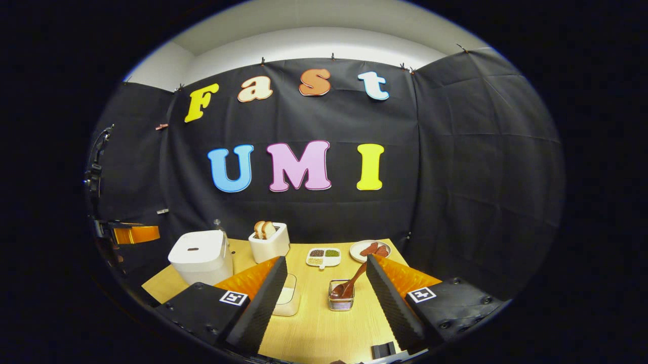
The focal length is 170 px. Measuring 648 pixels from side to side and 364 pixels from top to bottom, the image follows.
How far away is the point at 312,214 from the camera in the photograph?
950mm

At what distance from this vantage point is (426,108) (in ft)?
2.893

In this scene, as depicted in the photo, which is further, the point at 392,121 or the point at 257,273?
the point at 392,121

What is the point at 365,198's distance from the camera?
0.972 meters

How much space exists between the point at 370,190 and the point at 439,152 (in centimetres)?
55.5

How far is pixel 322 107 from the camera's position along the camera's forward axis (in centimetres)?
88.2

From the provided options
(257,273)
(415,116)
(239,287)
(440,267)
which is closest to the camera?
(239,287)

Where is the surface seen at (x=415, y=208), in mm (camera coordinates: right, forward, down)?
(648, 1020, 178)

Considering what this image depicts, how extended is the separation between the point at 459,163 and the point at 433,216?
1.382 ft

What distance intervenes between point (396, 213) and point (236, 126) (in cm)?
122.7

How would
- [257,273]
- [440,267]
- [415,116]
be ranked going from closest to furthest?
[257,273] → [440,267] → [415,116]

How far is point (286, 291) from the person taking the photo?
0.452 metres

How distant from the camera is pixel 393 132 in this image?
94.3 centimetres

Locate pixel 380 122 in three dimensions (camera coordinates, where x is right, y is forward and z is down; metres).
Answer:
(0.360, 0.928, -0.475)

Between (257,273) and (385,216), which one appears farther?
(385,216)

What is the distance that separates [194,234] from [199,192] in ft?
1.651

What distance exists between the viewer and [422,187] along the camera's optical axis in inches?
38.37

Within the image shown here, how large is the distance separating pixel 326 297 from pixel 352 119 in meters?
1.041

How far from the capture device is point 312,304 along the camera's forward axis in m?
0.401

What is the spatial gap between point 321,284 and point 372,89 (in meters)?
1.297

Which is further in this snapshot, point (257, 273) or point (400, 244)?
point (400, 244)

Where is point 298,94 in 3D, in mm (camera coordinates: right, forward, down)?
(-164, 854, -662)

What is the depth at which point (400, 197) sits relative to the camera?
997 mm
